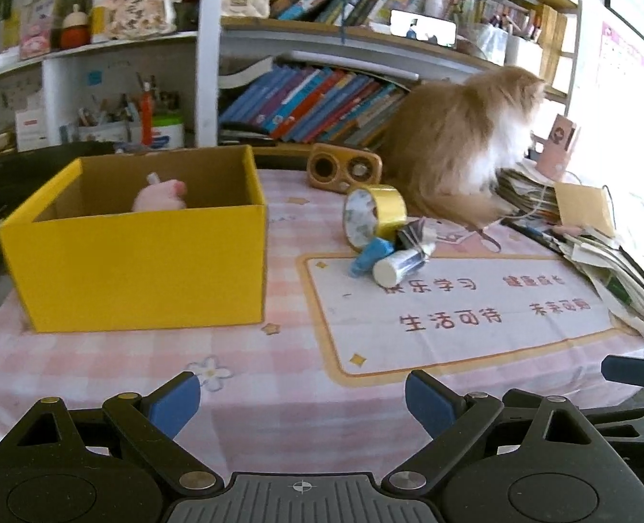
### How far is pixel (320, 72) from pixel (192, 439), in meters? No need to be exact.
0.76 meters

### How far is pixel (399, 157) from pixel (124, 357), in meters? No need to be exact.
0.59 meters

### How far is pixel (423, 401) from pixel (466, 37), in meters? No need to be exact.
0.85 meters

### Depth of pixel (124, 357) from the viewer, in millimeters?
263 millimeters

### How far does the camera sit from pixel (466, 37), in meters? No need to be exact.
0.67 meters

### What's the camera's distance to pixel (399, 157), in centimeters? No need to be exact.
67 centimeters

